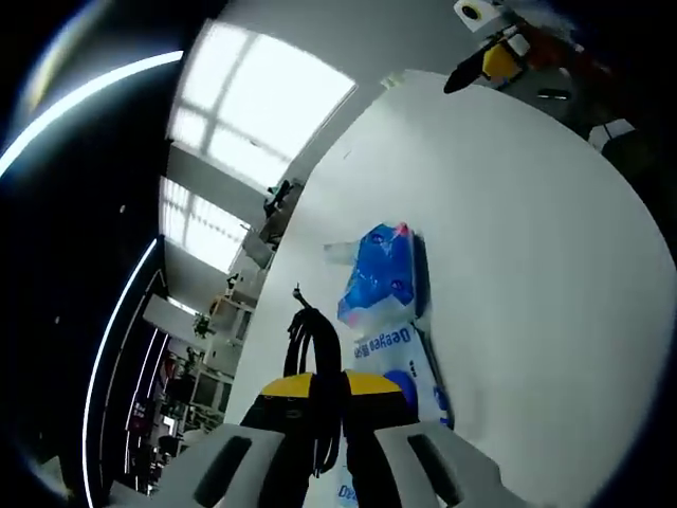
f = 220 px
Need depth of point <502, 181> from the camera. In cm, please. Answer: 21.5
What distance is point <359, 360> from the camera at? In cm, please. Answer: 28.0
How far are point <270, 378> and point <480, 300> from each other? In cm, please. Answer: 51.4
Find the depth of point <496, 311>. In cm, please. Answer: 17.1
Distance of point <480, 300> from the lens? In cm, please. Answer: 19.1
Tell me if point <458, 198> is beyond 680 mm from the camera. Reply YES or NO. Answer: NO
